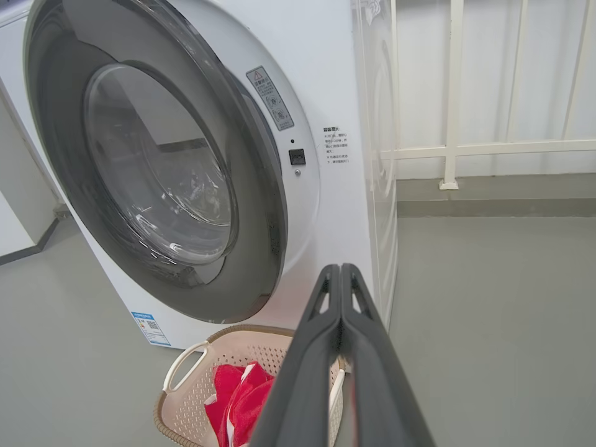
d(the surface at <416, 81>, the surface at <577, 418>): 49.5 inches.
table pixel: No table visible.
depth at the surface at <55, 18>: 17.1 inches.
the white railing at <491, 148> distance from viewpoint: 46.8 inches.
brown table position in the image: Can't see any brown table.
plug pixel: No plug visible.
